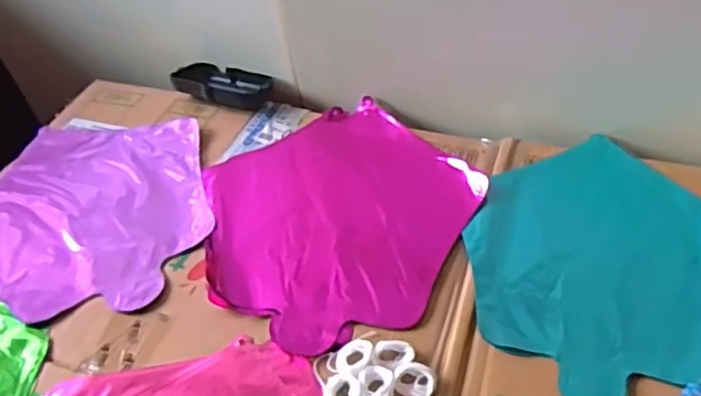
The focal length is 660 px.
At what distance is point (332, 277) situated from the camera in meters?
0.54

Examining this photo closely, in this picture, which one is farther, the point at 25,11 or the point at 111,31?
the point at 111,31

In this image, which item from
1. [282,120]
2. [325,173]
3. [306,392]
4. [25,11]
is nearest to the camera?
[306,392]

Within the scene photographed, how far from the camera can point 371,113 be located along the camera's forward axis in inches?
27.08

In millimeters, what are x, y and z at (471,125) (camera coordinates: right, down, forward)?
(130, -78, 696)

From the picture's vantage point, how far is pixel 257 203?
609 millimetres

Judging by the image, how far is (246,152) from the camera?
0.67 metres

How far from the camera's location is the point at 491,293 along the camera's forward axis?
51.0cm

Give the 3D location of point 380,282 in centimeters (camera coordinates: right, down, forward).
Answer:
(2.5, 6.8, 53.3)

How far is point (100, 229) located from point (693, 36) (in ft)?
2.00

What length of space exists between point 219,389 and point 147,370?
63mm

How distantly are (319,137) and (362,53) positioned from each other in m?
0.10

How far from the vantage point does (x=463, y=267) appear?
53.4 cm

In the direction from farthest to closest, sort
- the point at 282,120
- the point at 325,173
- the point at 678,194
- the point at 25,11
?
the point at 25,11, the point at 282,120, the point at 325,173, the point at 678,194

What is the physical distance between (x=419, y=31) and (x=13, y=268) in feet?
1.42

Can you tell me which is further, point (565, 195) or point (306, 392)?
point (565, 195)

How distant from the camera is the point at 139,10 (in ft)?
3.83

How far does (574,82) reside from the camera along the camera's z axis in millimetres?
682

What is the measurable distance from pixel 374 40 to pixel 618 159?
0.888ft

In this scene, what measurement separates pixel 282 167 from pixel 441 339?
240 mm

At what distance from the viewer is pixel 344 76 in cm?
69.5

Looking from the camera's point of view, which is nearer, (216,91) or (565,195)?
(565,195)

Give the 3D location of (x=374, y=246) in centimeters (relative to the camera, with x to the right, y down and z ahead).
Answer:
(2.1, 4.1, 56.0)
